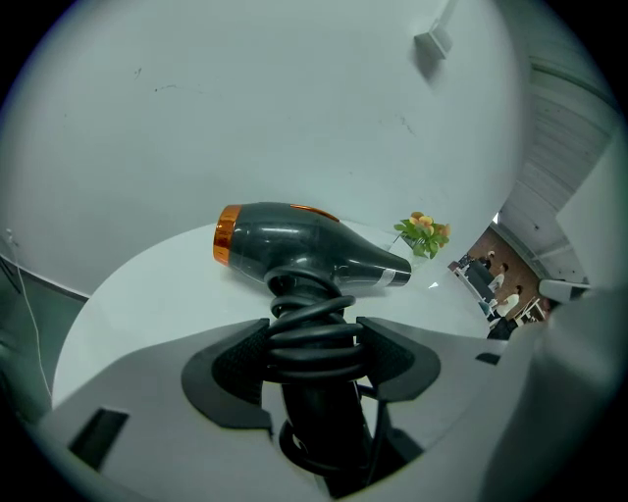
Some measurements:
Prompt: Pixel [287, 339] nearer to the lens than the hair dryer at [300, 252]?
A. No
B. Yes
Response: B

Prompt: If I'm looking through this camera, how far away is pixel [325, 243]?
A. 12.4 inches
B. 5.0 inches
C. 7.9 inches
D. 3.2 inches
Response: B

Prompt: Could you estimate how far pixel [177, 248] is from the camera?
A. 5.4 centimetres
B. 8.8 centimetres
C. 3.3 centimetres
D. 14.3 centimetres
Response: D

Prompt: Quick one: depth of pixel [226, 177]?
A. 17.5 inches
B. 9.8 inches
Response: B

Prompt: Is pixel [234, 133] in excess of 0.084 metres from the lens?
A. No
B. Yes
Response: B

